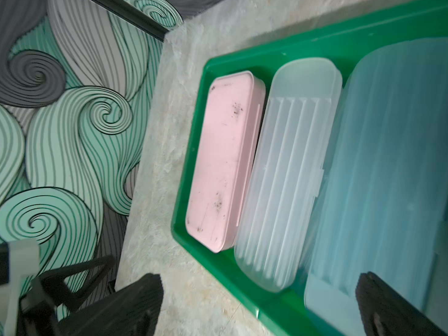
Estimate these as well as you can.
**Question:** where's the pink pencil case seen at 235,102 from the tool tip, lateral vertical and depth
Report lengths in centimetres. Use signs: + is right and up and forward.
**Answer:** (-2.3, +4.2, +19.5)

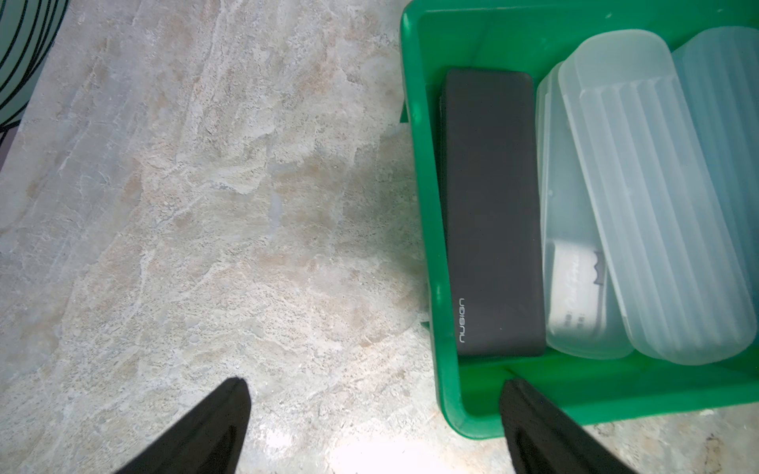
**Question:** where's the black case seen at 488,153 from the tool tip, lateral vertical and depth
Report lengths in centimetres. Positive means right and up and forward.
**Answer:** (+8.2, +5.2, +13.7)

